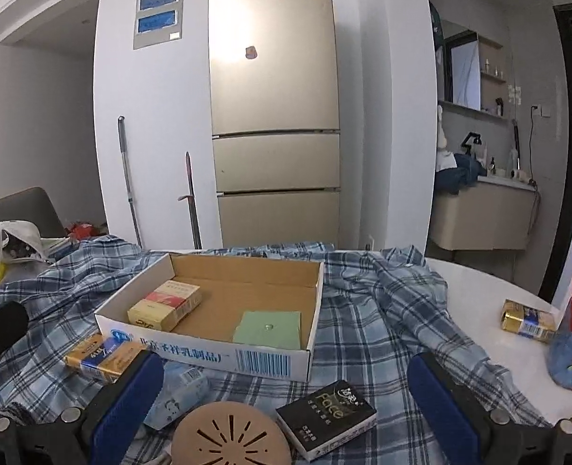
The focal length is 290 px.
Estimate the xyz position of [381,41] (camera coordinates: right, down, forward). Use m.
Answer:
(0.462, -0.953, 1.144)

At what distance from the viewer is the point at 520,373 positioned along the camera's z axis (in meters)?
0.208

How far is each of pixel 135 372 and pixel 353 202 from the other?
1764 millimetres

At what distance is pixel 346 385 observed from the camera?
0.206 metres

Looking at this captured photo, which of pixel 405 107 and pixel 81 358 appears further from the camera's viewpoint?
pixel 405 107

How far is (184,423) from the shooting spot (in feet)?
0.496

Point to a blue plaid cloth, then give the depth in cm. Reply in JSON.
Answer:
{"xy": [379, 332], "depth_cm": 29.4}

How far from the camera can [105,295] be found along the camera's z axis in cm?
38.2

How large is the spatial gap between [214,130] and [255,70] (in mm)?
299

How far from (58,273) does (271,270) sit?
14.66 inches

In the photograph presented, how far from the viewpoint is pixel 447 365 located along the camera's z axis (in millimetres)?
197

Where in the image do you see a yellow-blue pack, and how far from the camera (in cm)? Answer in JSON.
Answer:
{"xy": [102, 356], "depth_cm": 22.6}

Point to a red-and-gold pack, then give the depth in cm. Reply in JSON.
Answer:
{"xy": [165, 306], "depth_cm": 31.2}

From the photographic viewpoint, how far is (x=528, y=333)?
25.6 centimetres

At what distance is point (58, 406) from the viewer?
17.0 centimetres

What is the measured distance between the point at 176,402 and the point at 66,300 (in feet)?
0.933

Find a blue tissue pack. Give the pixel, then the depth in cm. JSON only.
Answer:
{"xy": [180, 391], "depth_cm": 18.8}

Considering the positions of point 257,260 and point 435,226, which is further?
point 435,226

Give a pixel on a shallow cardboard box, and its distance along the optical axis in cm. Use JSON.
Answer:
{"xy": [209, 356], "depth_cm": 24.2}

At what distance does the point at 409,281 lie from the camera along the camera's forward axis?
332 millimetres

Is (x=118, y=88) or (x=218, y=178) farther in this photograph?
(x=118, y=88)

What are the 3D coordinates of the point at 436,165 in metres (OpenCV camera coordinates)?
(0.739, -0.350, 1.277)

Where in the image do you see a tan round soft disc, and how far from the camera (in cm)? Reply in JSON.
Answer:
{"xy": [231, 455], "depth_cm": 13.8}
